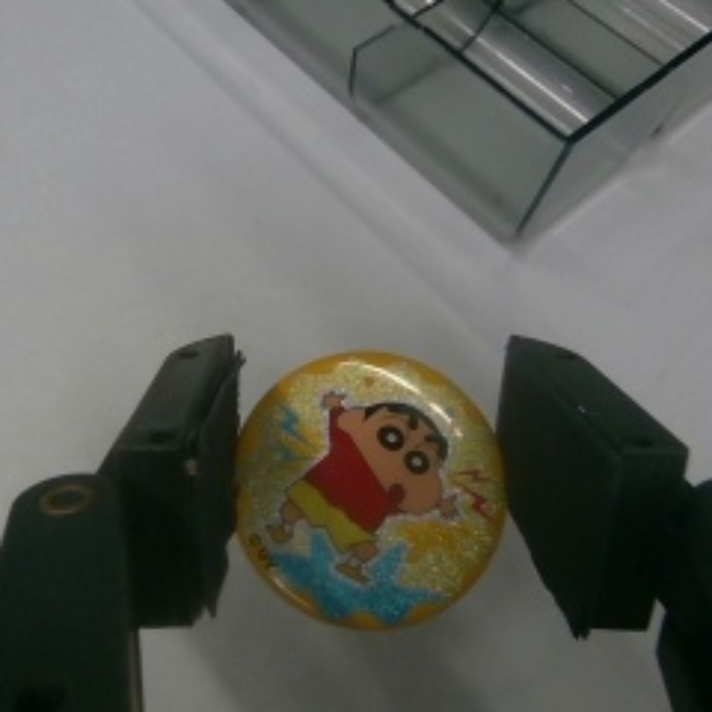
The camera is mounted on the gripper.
Question: Before I do anything, I need to know how wide the round yellow badge is. Measure in cm.
Answer: 3.5

Question: depth from camera for the round yellow badge
Measure in cm.
Answer: 8.6

